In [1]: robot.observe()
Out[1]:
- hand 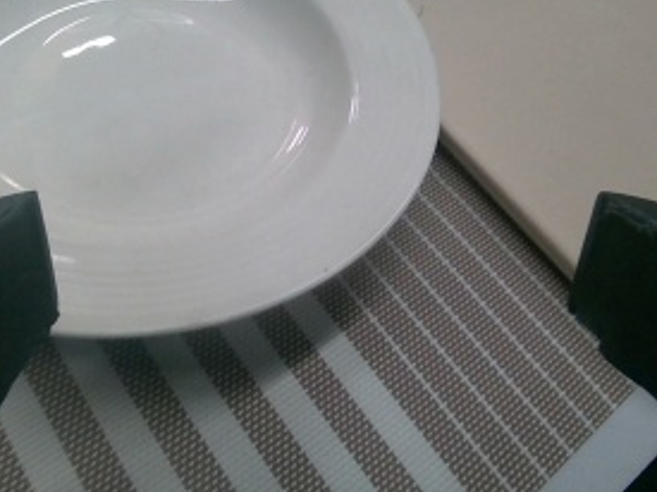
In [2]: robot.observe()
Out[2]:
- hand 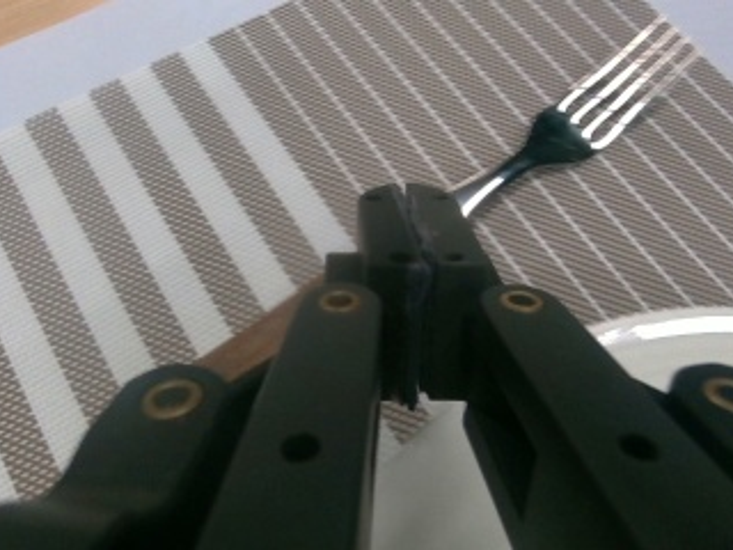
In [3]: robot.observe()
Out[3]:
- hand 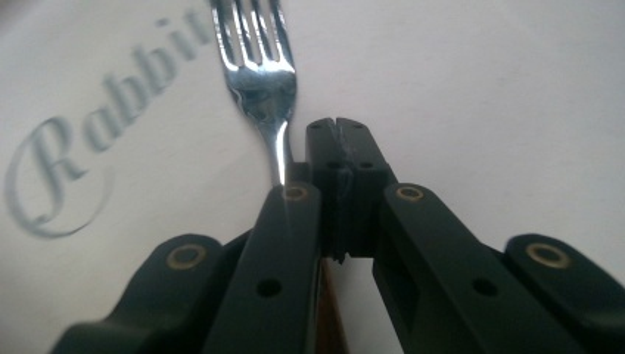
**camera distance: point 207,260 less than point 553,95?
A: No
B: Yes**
B

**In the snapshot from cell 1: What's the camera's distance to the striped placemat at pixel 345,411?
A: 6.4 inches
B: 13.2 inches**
A

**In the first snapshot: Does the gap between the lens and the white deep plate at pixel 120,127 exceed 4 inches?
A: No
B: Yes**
B

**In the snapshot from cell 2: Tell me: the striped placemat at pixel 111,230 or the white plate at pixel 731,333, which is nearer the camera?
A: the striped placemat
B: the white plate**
B

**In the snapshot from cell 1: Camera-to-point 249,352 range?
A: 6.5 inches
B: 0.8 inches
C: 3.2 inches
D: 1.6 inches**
A

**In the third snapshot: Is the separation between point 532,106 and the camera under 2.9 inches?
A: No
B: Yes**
A

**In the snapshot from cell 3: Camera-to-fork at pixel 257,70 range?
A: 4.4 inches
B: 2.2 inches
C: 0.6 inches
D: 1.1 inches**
A

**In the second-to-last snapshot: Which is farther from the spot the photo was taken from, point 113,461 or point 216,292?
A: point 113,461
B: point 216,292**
B

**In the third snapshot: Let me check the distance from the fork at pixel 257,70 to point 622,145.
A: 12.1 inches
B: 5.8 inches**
B

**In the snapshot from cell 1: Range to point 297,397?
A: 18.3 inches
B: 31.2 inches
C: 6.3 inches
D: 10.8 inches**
C

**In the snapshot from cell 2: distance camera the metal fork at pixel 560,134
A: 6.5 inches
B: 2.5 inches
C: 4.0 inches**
A

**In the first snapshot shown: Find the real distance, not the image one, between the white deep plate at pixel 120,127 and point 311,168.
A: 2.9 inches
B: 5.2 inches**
A

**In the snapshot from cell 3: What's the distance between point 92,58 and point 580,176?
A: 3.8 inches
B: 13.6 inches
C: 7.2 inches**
C

